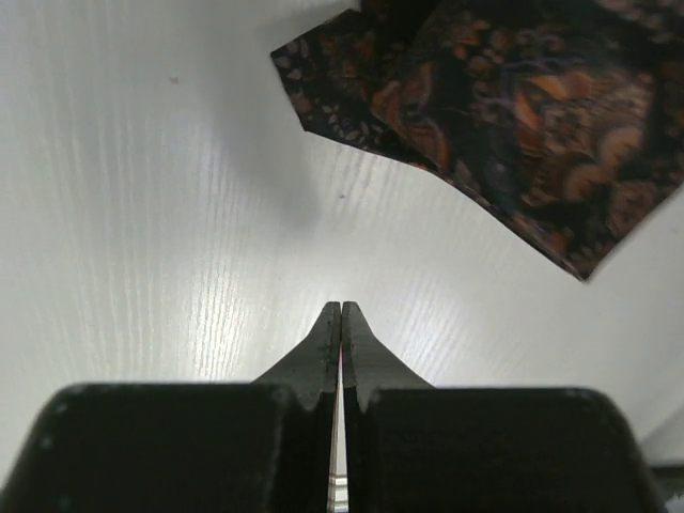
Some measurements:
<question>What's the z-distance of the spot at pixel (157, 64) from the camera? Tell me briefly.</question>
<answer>The camera is separated from the spot at pixel (157, 64) by 12.2 cm.</answer>
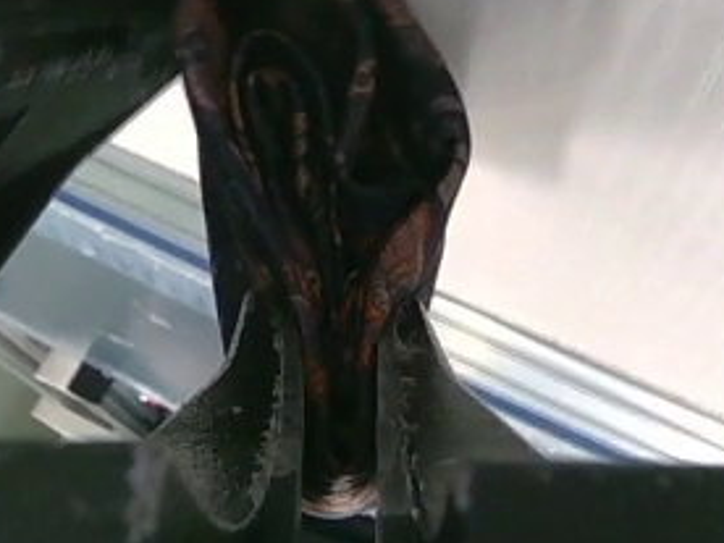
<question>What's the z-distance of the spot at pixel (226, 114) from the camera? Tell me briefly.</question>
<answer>The camera is separated from the spot at pixel (226, 114) by 13.6 cm.</answer>
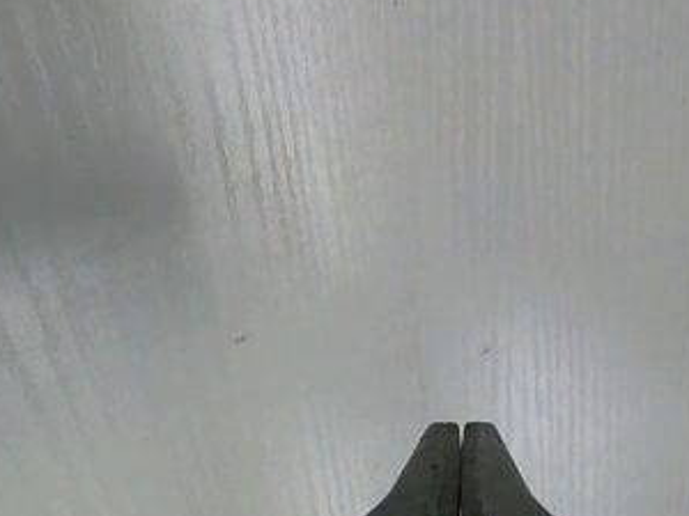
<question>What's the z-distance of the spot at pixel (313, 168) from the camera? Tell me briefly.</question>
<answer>The camera is separated from the spot at pixel (313, 168) by 18.0 cm.</answer>
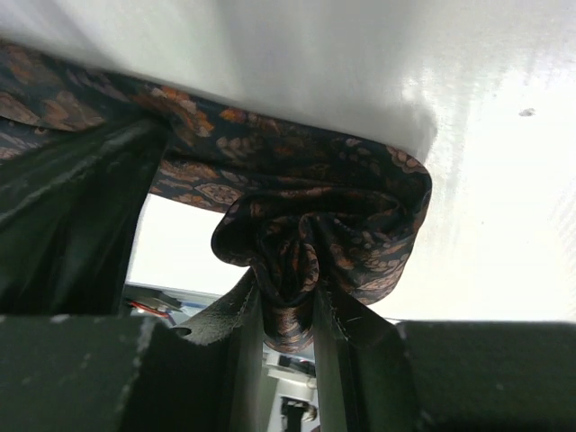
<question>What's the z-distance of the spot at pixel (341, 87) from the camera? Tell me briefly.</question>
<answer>The camera is separated from the spot at pixel (341, 87) by 10.5 cm.</answer>
